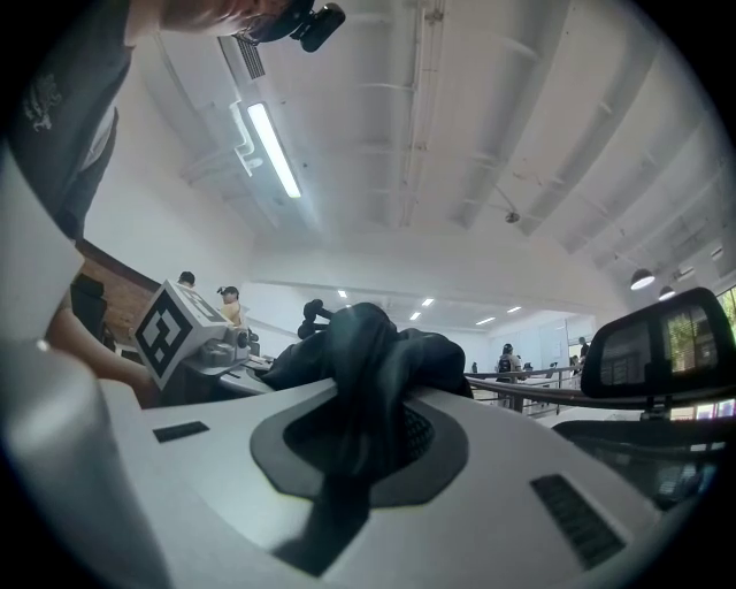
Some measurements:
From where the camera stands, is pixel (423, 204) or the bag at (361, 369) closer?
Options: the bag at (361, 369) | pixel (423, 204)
the bag at (361, 369)
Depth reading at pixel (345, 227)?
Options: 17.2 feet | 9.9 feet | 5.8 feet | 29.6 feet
9.9 feet
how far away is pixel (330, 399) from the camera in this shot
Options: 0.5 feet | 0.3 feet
0.3 feet
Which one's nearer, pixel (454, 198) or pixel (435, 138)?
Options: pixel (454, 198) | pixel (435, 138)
pixel (435, 138)
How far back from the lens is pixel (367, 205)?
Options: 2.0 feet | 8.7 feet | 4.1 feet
8.7 feet
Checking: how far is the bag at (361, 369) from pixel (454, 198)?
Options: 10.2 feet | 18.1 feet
10.2 feet
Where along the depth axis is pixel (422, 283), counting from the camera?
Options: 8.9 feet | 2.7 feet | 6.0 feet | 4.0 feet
8.9 feet
